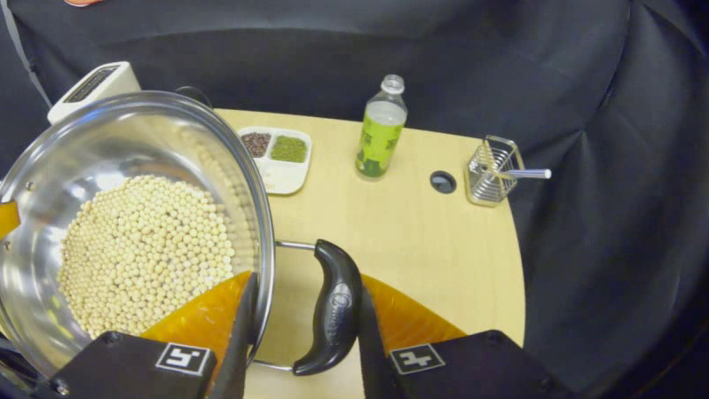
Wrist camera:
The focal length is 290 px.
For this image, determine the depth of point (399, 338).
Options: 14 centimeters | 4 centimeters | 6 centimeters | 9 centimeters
9 centimeters
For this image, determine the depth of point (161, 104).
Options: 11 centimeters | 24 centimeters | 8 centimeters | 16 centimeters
16 centimeters
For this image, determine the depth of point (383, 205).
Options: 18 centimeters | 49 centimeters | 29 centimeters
49 centimeters
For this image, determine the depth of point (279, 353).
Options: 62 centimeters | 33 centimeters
33 centimeters
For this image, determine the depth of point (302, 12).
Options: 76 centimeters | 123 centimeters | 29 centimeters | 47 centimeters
47 centimeters
